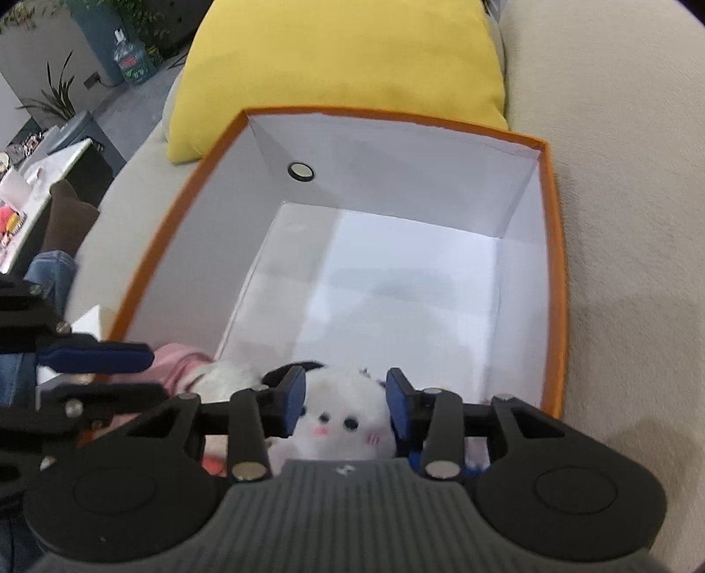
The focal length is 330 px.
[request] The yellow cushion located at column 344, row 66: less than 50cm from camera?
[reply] yes
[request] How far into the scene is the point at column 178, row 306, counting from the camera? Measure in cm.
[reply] 20cm
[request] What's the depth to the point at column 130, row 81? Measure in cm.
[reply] 171cm
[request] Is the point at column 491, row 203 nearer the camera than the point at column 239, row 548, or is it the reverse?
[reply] the point at column 239, row 548
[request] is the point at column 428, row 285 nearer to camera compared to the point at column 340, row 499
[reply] no
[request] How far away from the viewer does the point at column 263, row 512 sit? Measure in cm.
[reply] 4cm
